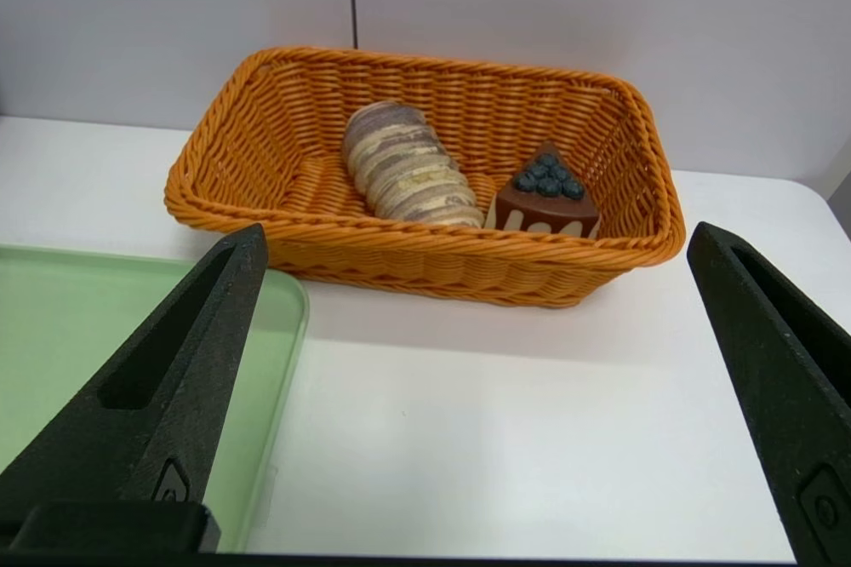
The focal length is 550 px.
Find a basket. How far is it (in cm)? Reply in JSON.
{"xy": [259, 173], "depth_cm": 40.0}
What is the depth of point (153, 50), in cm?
44.7
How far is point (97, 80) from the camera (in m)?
0.471
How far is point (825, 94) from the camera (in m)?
0.433
